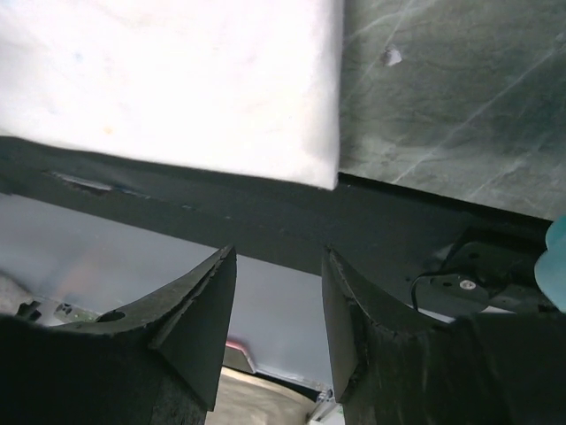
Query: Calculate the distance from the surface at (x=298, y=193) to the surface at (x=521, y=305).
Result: roughly 176 mm
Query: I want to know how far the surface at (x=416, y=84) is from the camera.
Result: roughly 151 mm
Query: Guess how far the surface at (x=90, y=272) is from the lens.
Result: roughly 465 mm
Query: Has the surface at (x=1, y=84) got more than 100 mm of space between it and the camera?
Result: yes
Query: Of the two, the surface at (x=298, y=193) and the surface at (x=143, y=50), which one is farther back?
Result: the surface at (x=298, y=193)
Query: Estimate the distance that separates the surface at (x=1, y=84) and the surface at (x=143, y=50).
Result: roughly 110 mm
